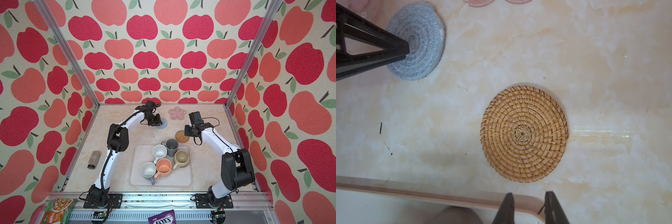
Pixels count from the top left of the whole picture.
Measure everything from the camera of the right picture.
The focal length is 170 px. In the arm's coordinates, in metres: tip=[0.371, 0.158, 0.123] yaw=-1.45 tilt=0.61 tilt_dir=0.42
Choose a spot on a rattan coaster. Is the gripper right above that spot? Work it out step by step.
Rattan coaster: pixel (524, 133)
Going straight down, the gripper lands at: (545, 162)
Error right in the picture ≈ -0.025 m
Error up in the picture ≈ 0.030 m
Picture right, in the arm's axes = (cos(yaw), sin(yaw)) = (cos(-1.45), sin(-1.45)) = (0.121, -0.993)
Picture up, in the arm's axes = (-sin(yaw), cos(yaw)) = (0.993, 0.121)
Move = error right · picture right + error up · picture up = -0.025 · (0.121, -0.993) + 0.030 · (0.993, 0.121) = (0.027, 0.028) m
New position = tip + move = (0.371, 0.158) + (0.027, 0.028) = (0.398, 0.186) m
Length of the move = √(0.027² + 0.028²) = 0.039 m
Lined up (within 0.02 m)? 0.039 ≥ 0.02, so no
